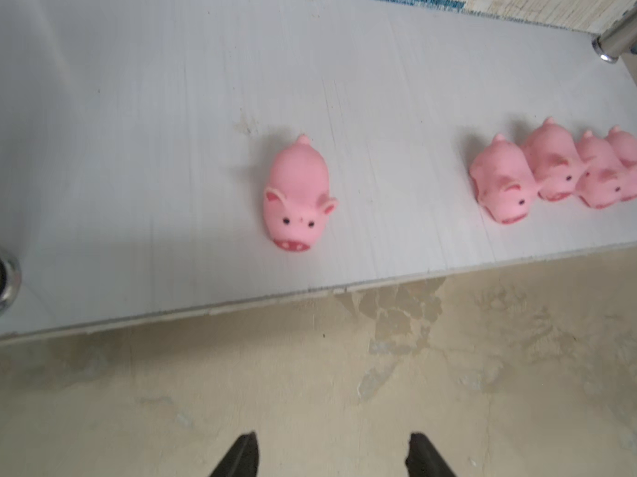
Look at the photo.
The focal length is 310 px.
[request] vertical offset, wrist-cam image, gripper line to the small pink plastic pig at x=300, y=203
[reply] Up: 4 cm.
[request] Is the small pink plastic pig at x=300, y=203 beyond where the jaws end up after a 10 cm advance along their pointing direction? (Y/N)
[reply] N.
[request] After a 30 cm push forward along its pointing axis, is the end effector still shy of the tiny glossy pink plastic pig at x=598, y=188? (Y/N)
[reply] N.
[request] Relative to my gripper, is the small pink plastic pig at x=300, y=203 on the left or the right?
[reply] Left.
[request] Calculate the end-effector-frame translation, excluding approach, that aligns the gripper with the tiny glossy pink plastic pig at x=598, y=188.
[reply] Right: 18 cm and up: 2 cm.
